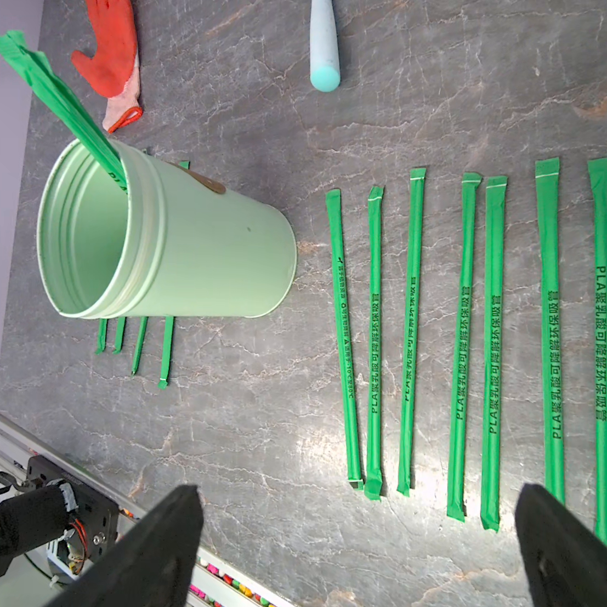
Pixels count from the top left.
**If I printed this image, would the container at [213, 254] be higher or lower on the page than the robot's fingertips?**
higher

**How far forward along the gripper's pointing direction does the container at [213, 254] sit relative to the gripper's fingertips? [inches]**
7.1

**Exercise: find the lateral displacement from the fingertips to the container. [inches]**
left by 4.0

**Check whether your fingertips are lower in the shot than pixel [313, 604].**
no

